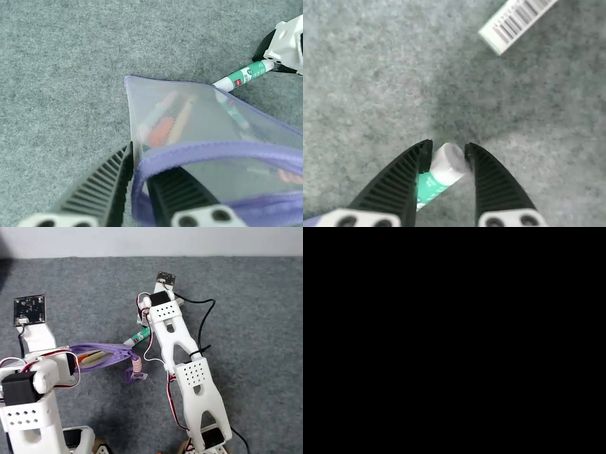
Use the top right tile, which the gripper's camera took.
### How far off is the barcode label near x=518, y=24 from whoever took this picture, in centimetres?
I'd say 10.0 centimetres.

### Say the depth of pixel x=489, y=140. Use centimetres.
13.2 centimetres from the camera.

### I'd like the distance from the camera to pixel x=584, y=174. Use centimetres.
About 12.8 centimetres from the camera.

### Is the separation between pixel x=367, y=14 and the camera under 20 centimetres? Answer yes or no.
yes

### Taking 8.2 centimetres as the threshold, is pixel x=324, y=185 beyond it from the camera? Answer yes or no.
yes

